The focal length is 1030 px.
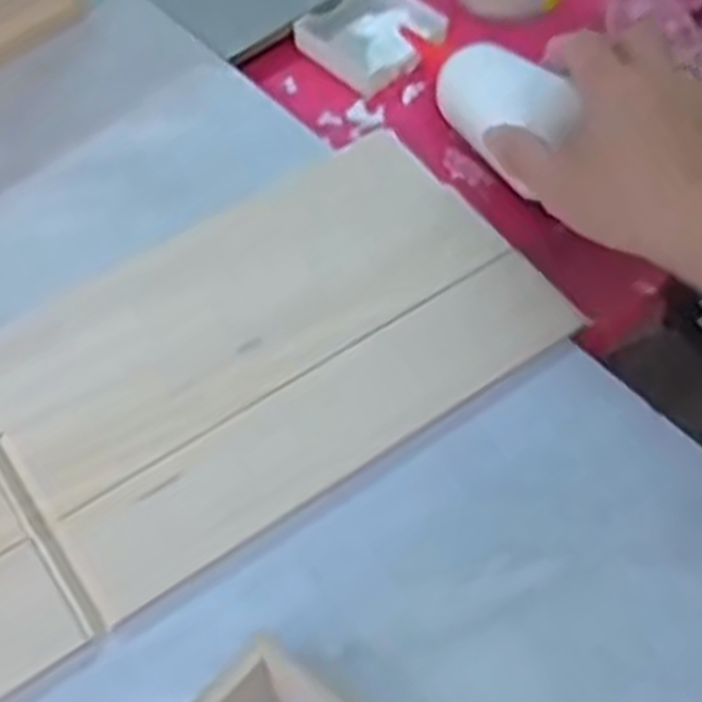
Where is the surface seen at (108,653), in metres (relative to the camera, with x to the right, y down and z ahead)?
(-0.104, 0.129, 0.440)

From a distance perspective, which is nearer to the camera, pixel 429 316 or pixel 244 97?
pixel 429 316

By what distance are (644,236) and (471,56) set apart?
0.20 metres

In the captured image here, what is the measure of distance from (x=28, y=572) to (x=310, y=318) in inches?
7.37

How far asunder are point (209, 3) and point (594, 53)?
306mm

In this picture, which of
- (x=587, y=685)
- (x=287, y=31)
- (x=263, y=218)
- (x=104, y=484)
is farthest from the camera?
(x=287, y=31)

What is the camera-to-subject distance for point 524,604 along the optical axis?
444mm

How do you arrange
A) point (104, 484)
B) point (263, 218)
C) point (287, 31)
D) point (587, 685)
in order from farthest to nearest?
point (287, 31)
point (263, 218)
point (104, 484)
point (587, 685)

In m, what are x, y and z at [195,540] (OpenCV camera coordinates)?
(-0.070, 0.085, 0.463)

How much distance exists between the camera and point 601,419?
0.49 m

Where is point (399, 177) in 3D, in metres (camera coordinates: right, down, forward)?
(0.028, -0.098, 0.584)

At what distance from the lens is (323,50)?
659 mm

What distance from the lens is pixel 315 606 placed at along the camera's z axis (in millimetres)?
441

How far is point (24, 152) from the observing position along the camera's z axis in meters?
0.60

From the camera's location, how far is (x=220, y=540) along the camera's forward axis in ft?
1.52

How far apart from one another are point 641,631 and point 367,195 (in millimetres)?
274

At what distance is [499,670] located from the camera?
1.414ft

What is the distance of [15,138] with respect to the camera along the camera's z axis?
604 mm

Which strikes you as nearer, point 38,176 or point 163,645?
point 163,645

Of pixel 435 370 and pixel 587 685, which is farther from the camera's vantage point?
pixel 435 370

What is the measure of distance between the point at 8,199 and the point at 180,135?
0.11 meters

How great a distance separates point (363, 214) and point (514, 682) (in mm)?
265

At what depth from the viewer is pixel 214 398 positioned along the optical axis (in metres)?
0.50
